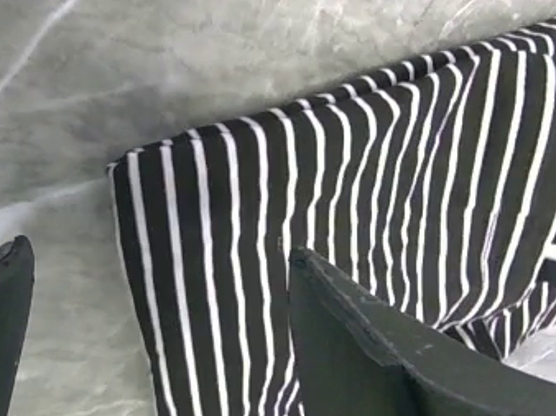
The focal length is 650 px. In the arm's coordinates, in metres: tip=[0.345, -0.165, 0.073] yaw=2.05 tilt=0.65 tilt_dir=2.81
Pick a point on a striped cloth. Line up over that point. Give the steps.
Striped cloth: pixel (484, 181)
Going straight down, the gripper lands at: (71, 163)
Error right in the picture ≈ 0.159 m
Error up in the picture ≈ -0.030 m
Picture right, in the arm's axes = (cos(yaw), sin(yaw)) = (cos(2.05), sin(2.05)) = (-0.461, 0.887)
Picture up, in the arm's axes = (-sin(yaw), cos(yaw)) = (-0.887, -0.461)
Move = error right × picture right + error up × picture up = 0.159 × (-0.461, 0.887) + (-0.030) × (-0.887, -0.461) = (-0.047, 0.155) m
Target = tip + move = (0.345, -0.165) + (-0.047, 0.155) = (0.298, -0.010) m
Distance to move = √((-0.047)² + 0.155²) = 0.162 m
Lined up already (within 0.02 m)? 0.162 ≥ 0.02, so no
